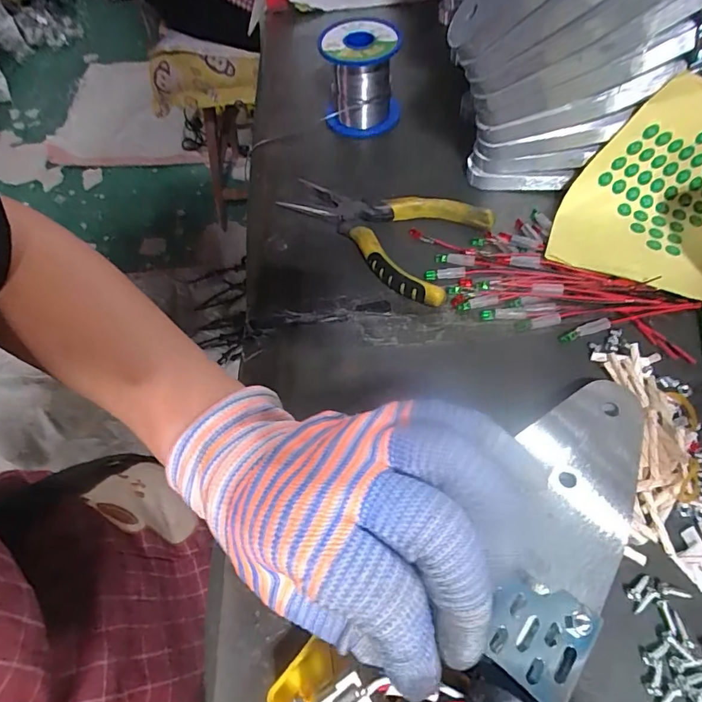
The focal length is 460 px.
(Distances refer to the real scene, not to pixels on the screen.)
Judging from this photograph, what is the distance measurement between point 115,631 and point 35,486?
126mm

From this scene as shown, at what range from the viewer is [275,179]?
36.4 cm

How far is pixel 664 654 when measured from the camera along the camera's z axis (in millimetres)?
199

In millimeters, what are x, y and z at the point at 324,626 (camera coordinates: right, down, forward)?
(-10, 100, 166)

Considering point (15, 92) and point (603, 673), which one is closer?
point (603, 673)

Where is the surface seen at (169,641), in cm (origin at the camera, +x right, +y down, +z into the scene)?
(-11.2, 17.9, 28.2)

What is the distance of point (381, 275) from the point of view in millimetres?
308

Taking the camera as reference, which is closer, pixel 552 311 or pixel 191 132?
pixel 552 311

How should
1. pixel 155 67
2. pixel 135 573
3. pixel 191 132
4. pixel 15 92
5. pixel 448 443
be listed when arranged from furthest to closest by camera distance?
pixel 15 92, pixel 191 132, pixel 155 67, pixel 135 573, pixel 448 443

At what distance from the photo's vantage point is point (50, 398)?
1.138 metres

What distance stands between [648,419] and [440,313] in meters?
0.128

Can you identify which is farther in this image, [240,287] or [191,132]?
[191,132]

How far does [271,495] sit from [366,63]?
334mm

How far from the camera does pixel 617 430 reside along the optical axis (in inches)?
9.43

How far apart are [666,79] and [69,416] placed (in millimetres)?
1271

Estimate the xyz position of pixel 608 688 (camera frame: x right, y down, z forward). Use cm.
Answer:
(11.0, 14.4, 19.5)

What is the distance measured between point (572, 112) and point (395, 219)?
5.21 inches

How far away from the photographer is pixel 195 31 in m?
1.046

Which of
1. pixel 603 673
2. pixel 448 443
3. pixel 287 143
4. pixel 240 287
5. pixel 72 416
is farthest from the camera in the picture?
pixel 240 287

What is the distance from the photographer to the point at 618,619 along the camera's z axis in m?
0.207

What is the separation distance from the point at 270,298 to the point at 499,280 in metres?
0.153

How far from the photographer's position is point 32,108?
1998 mm

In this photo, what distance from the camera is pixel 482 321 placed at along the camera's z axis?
29.2cm
